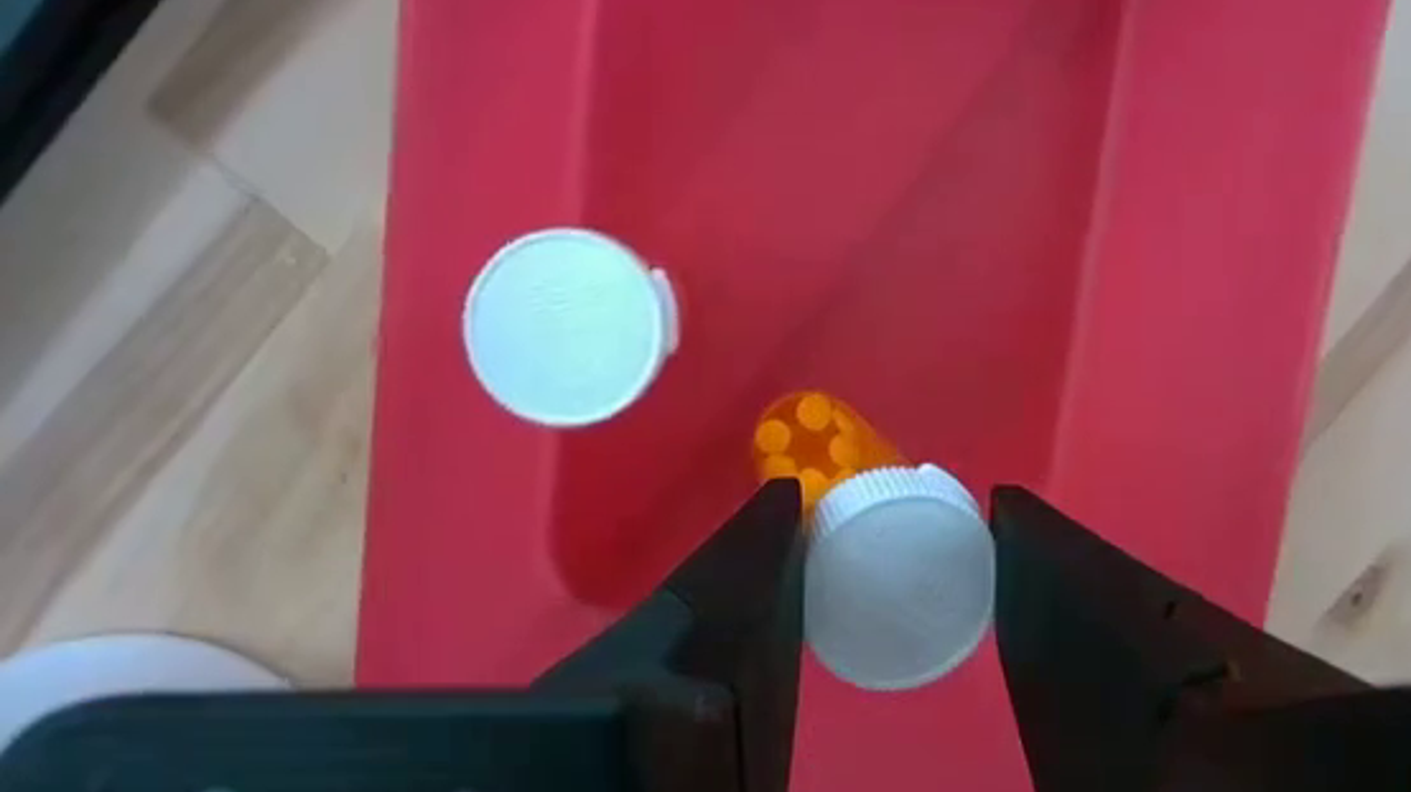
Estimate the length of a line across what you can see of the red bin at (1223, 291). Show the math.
Physical size ≈ 12.7 cm
Opposite edges: (385, 296), (1323, 296)
Size in the image = 1323 − 385 = 938 px
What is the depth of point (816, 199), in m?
0.171
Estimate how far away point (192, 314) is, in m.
0.163
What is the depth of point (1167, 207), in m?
0.158
